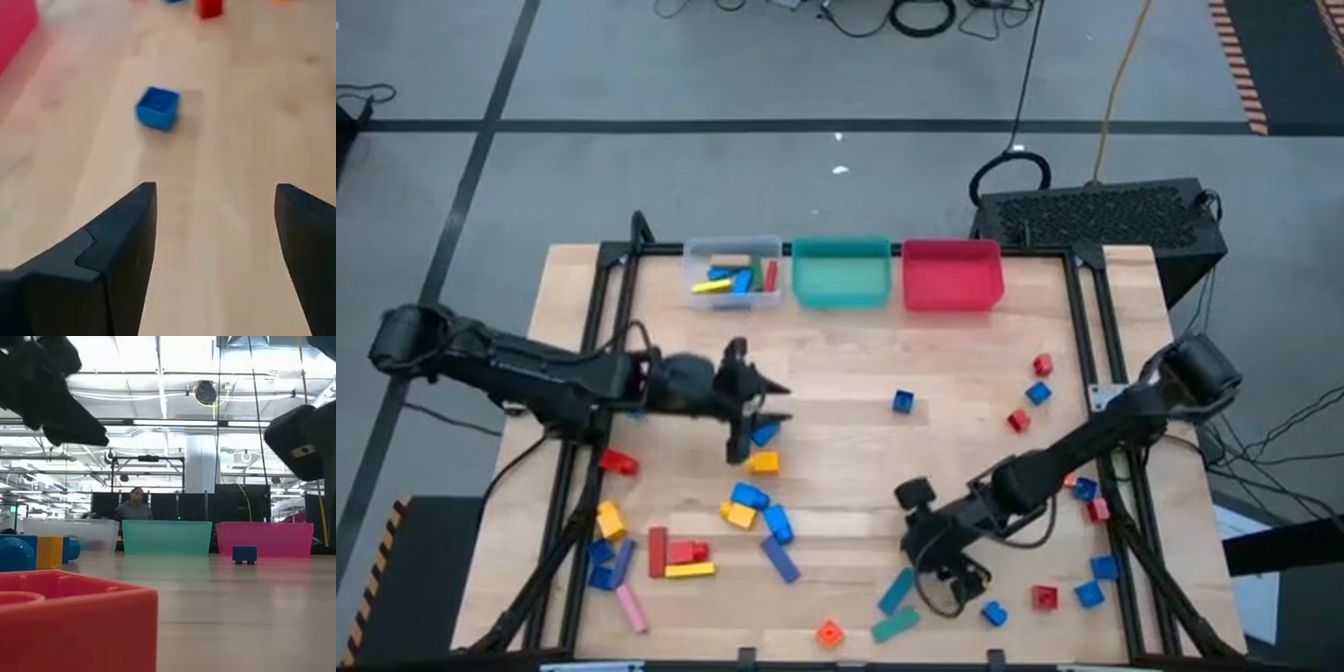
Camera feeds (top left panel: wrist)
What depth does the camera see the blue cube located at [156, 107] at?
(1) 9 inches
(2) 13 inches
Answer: (2) 13 inches
